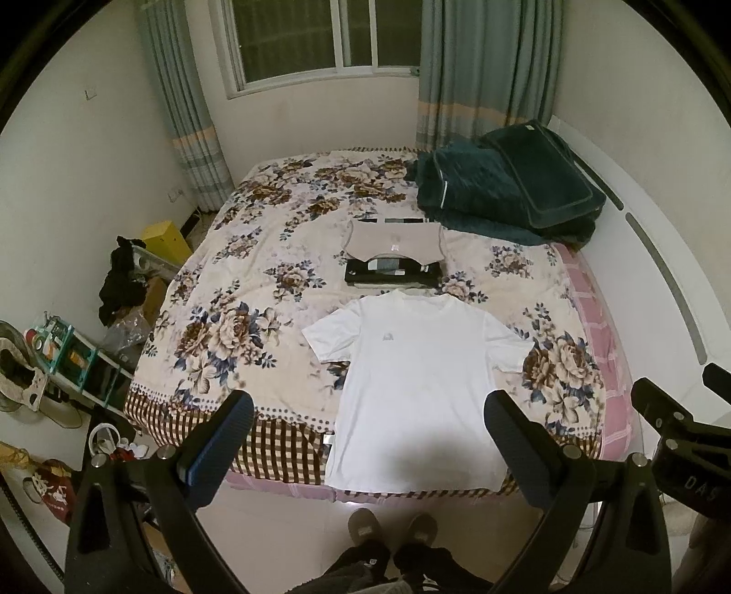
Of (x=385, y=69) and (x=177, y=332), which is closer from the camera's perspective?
(x=177, y=332)

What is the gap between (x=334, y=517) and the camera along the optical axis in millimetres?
1031

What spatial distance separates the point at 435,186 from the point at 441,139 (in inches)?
29.31

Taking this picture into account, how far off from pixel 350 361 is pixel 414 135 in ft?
5.047

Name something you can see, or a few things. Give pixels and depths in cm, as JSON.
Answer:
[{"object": "dark green folded quilt", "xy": [507, 188], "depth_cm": 96.0}, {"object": "flowered bedspread", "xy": [238, 293], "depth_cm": 91.6}, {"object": "yellow box", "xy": [165, 238], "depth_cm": 142.5}, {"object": "white T-shirt", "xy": [416, 379], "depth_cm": 73.1}]

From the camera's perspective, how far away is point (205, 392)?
714 mm

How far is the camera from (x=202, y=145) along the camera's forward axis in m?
1.521

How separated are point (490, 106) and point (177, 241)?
218.9 centimetres

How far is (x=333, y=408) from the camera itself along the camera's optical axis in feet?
2.271

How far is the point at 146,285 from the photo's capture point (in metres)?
1.301

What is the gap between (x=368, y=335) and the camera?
31.86 inches

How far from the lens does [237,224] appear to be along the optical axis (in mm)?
1153

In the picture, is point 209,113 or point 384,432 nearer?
point 384,432

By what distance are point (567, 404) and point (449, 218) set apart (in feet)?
2.659

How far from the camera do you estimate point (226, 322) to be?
848mm

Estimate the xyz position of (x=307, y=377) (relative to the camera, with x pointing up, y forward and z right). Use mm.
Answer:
(-188, 743, -164)

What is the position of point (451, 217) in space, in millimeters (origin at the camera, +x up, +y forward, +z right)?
(364, 1049, 339)

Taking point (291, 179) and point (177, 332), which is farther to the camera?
point (291, 179)
